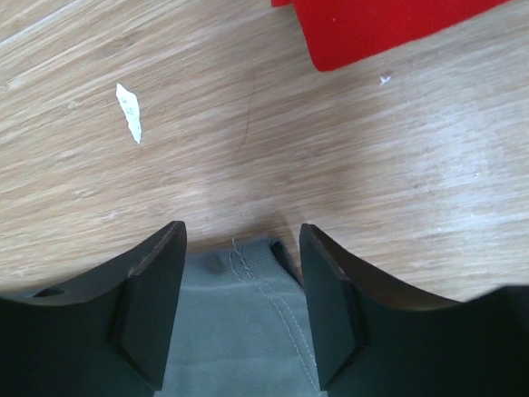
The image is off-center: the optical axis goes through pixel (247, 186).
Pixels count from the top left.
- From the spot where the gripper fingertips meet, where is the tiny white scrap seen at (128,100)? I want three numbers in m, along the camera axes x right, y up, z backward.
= (-0.055, 0.060, -0.023)
